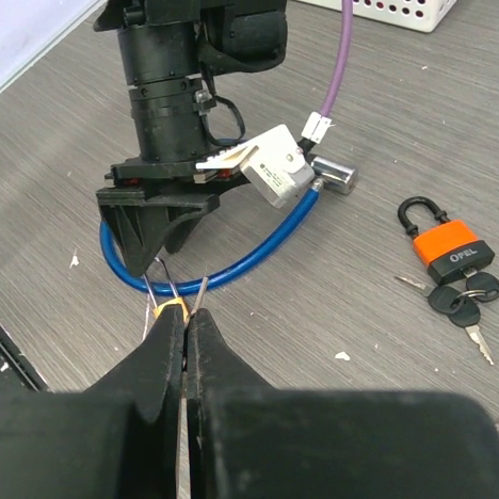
The silver fitting seen at 339,176 or the orange padlock: which one is nearer the camera?
The orange padlock
How far does the key seen at 464,319 lie from the point of view of this shot? Roughly is fine.
14 inches
In three-dimensional space, how far apart are the key seen at 464,319 and the silver fitting seen at 339,176? Roughly is fine.
6 inches
Does the orange padlock have a width larger than 2.2 inches? Reply YES or NO.
NO
